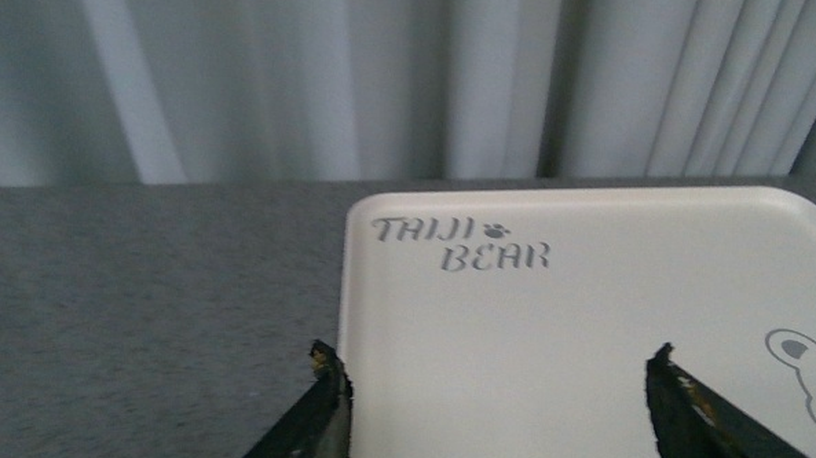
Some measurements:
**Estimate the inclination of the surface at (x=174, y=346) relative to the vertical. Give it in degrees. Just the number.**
90

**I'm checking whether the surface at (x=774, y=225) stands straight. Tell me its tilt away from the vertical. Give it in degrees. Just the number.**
85

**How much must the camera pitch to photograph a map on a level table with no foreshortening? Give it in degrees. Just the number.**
57

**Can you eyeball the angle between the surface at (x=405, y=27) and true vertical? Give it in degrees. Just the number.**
2

